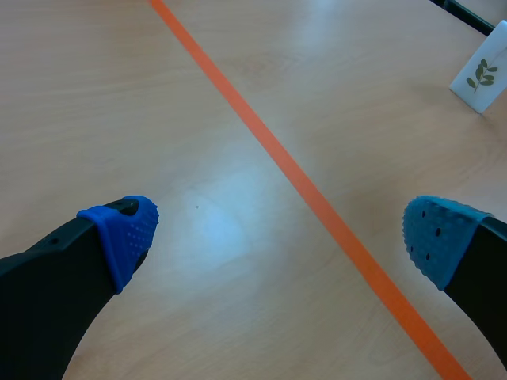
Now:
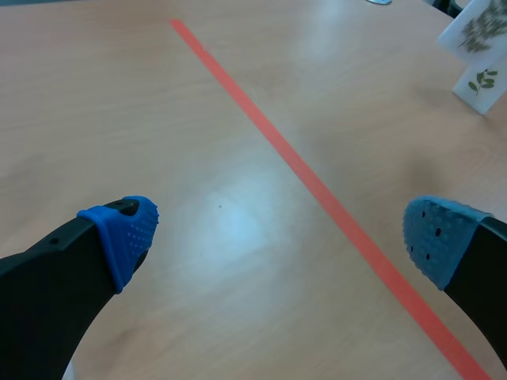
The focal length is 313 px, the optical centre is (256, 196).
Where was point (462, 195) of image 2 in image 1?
[459, 198]
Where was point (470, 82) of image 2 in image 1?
[468, 79]
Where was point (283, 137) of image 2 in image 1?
[270, 132]
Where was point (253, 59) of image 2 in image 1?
[240, 47]
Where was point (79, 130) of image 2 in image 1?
[42, 118]
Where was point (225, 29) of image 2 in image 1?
[211, 13]
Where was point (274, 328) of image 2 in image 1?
[255, 347]
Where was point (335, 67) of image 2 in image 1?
[328, 58]
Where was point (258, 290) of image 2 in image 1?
[238, 303]
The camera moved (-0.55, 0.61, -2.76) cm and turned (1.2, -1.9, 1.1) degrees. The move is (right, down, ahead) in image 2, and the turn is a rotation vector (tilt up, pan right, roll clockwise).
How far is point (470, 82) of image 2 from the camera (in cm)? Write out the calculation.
Same point in image 1: (468, 79)
Lens distortion: small
Corrected for the turn = (468, 79) rotated by (-1.2, 1.9, -1.1) degrees = (479, 80)
Parallax in x = 479 − 470 = 9 px, too small to triangulate
Estimated depth ≈ 42.5 cm
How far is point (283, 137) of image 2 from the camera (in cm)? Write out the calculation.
Same point in image 1: (270, 132)
Lens distortion: small
Corrected for the turn = (270, 132) rotated by (-1.2, 1.9, -1.1) degrees = (279, 138)
Parallax in x = 279 − 283 = -4 px, too small to triangulate
Estimated depth ≈ 35.0 cm
